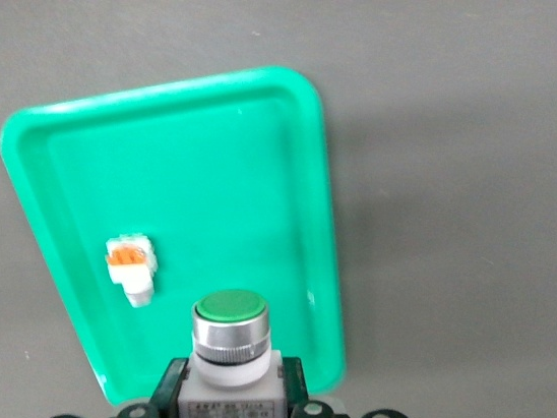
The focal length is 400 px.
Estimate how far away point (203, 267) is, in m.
0.40
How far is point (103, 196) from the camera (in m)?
0.36
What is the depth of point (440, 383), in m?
0.46
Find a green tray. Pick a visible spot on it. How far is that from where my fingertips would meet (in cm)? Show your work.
Where the fingertips would meet: at (236, 397), depth ≈ 16.4 cm
Green tray: at (207, 167), depth ≈ 35.2 cm
Ahead = object depth − fingertip depth = 35.2 − 16.4 = 18.8 cm
Right of the fingertips ≈ -3.7 cm
Down from the fingertips ≈ -13.5 cm
Straight-line distance = √(ahead² + right² + down²) = √(18.8² + (-3.7)² + (-13.5)²) = 23.4 cm
